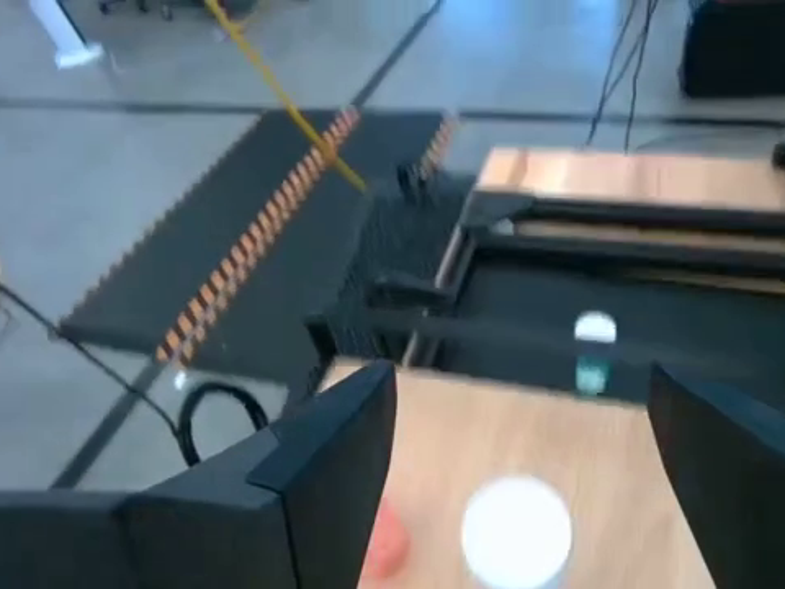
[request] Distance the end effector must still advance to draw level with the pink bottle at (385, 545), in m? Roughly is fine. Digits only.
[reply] 0.04
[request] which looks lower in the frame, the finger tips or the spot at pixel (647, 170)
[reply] the finger tips
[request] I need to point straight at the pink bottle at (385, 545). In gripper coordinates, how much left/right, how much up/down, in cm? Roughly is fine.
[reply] left: 4, down: 8
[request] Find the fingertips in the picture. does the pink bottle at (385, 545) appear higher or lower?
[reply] lower
